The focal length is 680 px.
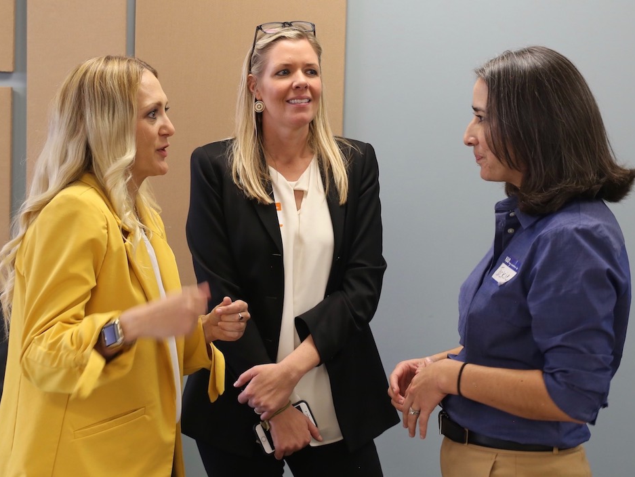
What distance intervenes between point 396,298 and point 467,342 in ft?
4.43

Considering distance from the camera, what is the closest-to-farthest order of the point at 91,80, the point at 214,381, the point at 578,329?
the point at 578,329
the point at 91,80
the point at 214,381

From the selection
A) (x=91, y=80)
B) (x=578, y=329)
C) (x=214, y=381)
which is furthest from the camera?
(x=214, y=381)

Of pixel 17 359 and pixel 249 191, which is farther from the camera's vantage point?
pixel 249 191

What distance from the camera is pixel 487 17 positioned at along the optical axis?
2771mm

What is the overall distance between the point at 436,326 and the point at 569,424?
4.66ft

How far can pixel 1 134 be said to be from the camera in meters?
2.84

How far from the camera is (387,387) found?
7.03ft

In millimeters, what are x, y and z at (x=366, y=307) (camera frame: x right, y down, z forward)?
(150, 209, 2060)

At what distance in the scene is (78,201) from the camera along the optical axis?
1.47 m

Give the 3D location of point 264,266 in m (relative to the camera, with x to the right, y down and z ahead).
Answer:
(-0.16, 0.08, 2.01)

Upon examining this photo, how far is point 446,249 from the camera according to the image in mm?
2900

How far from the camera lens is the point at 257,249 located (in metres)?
2.01

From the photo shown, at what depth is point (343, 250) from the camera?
2070 mm

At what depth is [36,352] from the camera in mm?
1399

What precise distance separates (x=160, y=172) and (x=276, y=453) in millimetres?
874

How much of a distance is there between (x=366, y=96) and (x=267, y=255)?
3.75 feet

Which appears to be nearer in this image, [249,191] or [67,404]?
[67,404]

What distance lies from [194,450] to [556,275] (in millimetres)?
2176

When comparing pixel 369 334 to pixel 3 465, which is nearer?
pixel 3 465

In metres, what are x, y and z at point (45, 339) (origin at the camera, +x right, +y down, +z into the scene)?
(-0.56, 0.21, 1.40)

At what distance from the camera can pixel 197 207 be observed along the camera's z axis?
2068 mm

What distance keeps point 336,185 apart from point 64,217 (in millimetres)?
904
